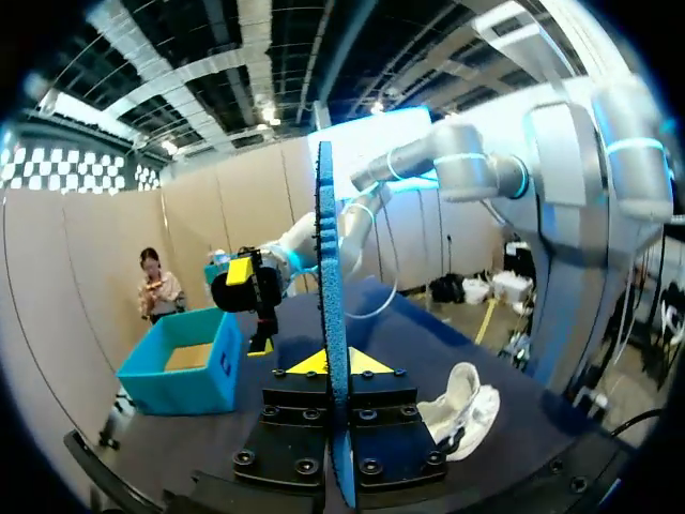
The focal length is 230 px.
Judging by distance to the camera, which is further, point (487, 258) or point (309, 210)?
point (487, 258)

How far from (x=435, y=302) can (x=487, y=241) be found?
1.118m

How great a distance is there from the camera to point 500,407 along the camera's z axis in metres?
0.297

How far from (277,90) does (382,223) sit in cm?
487.0

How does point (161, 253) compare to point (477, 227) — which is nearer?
point (161, 253)

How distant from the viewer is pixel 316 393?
2.79 inches

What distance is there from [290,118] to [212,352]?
700.9cm

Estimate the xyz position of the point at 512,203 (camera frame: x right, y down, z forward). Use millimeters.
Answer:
(507, -173, 513)

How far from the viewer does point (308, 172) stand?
2121 millimetres

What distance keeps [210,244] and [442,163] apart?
2470mm

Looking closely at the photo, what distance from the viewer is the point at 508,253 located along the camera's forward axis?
2061 mm

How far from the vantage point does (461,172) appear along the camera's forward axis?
0.386 metres

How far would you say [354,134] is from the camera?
1583 millimetres

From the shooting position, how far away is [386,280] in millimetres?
2456

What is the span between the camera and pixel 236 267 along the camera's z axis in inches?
9.07

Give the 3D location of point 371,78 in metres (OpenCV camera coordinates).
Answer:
(0.814, -4.781, 4.423)

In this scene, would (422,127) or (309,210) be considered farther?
(309,210)

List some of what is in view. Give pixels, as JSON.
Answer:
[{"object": "insole", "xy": [326, 312]}]
